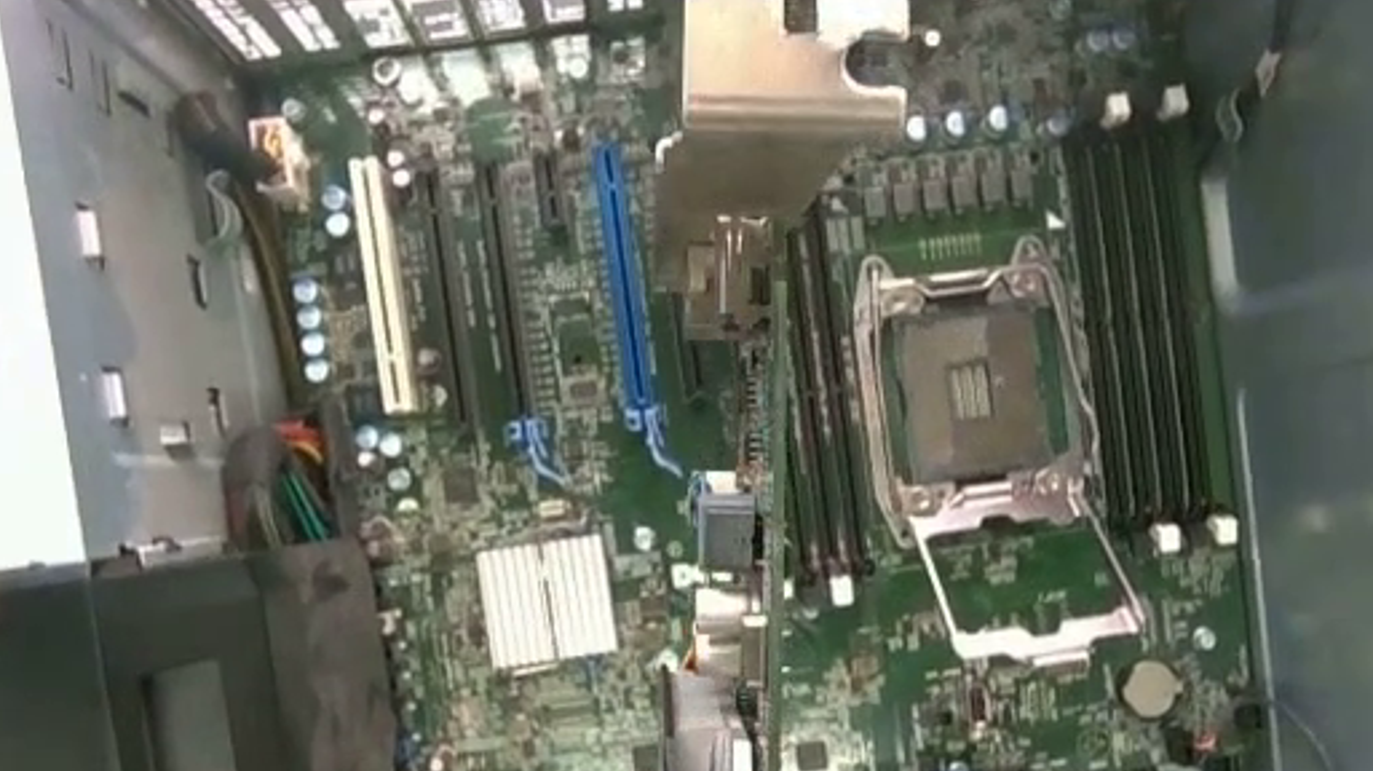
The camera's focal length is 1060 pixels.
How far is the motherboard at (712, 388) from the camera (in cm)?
37.3
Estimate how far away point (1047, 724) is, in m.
0.380
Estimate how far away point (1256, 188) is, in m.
0.345
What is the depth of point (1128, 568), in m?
0.376
